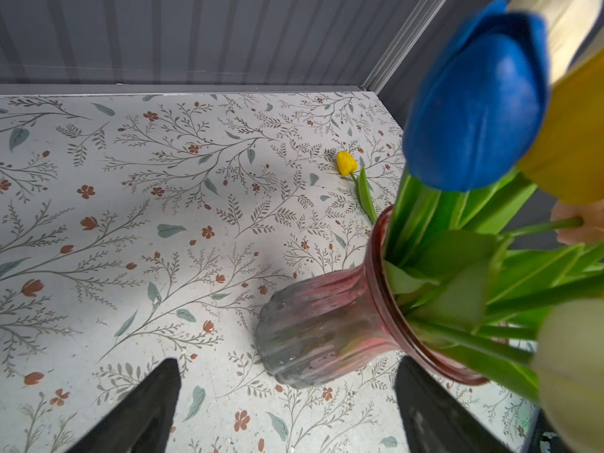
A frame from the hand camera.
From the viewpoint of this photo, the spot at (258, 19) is 16.2 in away.
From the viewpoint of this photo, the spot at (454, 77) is 2.5 in away.
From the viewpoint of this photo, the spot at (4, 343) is 7.8 in away.
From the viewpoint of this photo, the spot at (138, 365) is 9.2 in away.
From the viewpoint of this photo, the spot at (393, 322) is 4.9 in away.
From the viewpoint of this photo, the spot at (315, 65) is 22.4 in away.
